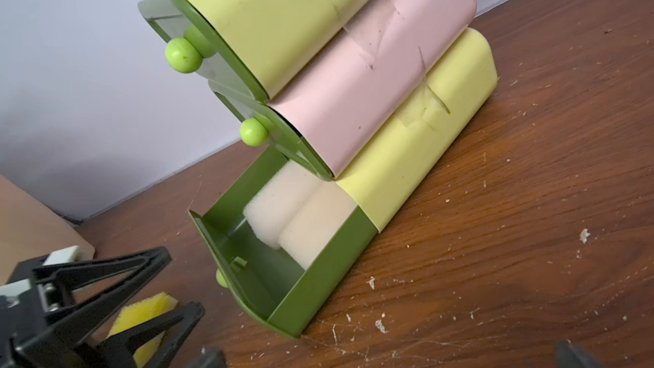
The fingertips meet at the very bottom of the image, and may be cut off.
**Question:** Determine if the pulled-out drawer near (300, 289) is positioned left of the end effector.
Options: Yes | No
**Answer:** Yes

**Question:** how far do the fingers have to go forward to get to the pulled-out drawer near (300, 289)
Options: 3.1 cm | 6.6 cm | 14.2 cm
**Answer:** 14.2 cm

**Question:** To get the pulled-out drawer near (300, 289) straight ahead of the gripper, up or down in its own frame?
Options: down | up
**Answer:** down

